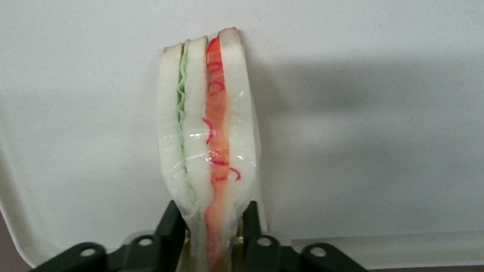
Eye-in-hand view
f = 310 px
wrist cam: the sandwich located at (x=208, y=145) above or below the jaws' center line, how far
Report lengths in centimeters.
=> 4.1 centimeters up
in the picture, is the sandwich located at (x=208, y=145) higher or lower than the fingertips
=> higher
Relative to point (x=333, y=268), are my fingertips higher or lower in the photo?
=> higher
